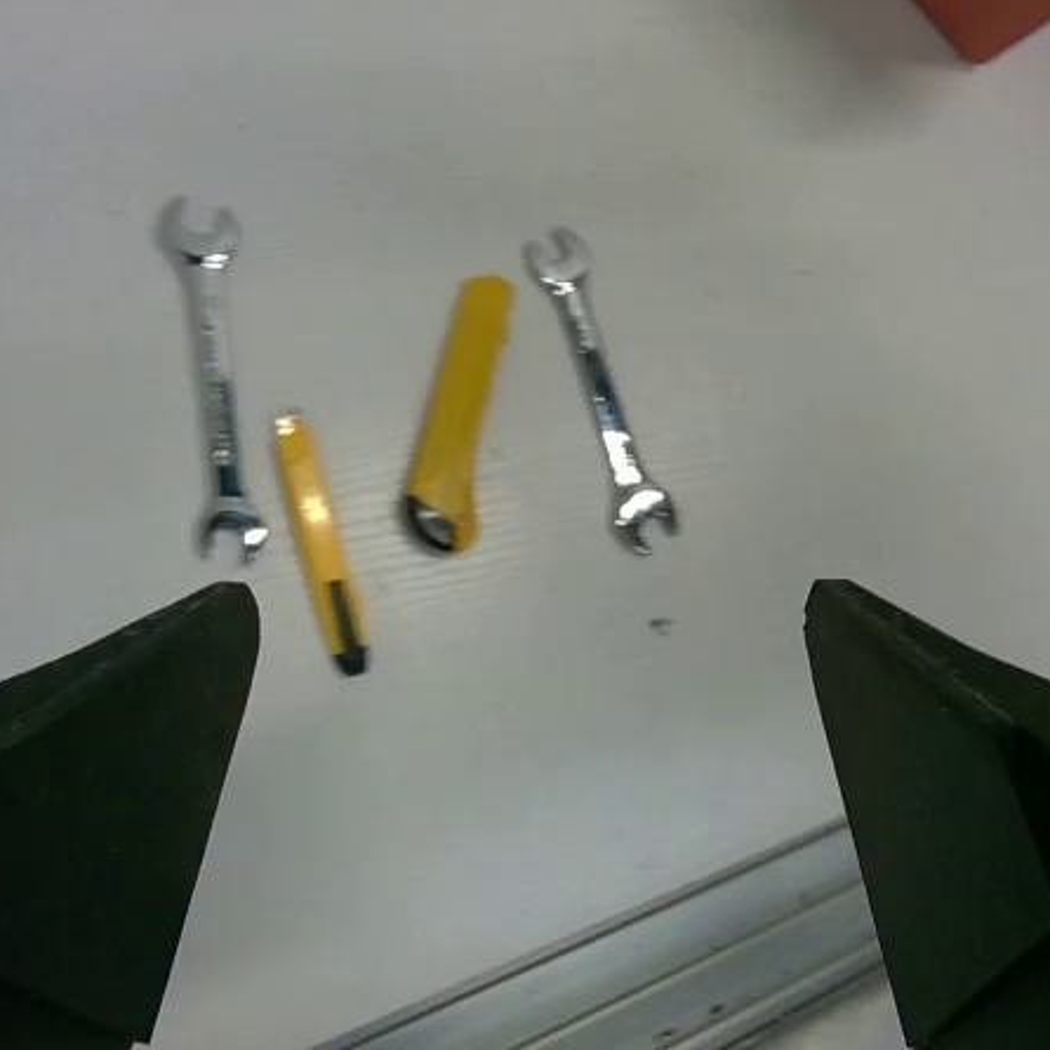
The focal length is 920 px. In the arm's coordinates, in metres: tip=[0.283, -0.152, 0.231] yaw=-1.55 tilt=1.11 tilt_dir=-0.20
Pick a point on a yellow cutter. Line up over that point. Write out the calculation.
Yellow cutter: at (319, 545)
Where the gripper would land: (313, 637)
Offset right in the image ≈ 0.000 m
Offset up in the image ≈ 0.036 m
Image right, in the arm's axes = (cos(yaw), sin(yaw)) = (cos(-1.55), sin(-1.55)) = (0.021, -1.000)
Image up, in the arm's axes = (-sin(yaw), cos(yaw)) = (1.000, 0.021)
Move = offset right * image right + offset up * image up = 0.000 * (0.021, -1.000) + 0.036 * (1.000, 0.021) = (0.036, 0.001) m
Target = tip + move = (0.283, -0.152) + (0.036, 0.001) = (0.319, -0.151) m
Length of the move = sqrt(0.036^2 + 0.001^2) = 0.036 m
Lined up before moving (within 0.02 m)? 0.036 >= 0.02, so no
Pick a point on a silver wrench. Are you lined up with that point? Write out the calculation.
Silver wrench: at (561, 267)
Where the gripper would land: (313, 637)
Offset right in the image ≈ 0.105 m
Offset up in the image ≈ 0.172 m
Image right, in the arm's axes = (cos(yaw), sin(yaw)) = (cos(-1.55), sin(-1.55)) = (0.021, -1.000)
Image up, in the arm's axes = (-sin(yaw), cos(yaw)) = (1.000, 0.021)
Move = offset right * image right + offset up * image up = 0.105 * (0.021, -1.000) + 0.172 * (1.000, 0.021) = (0.174, -0.101) m
Target = tip + move = (0.283, -0.152) + (0.174, -0.101) = (0.457, -0.253) m
Length of the move = sqrt(0.174^2 + (-0.101)^2) = 0.201 m
Lined up (within 0.02 m)? 0.201 >= 0.02, so no
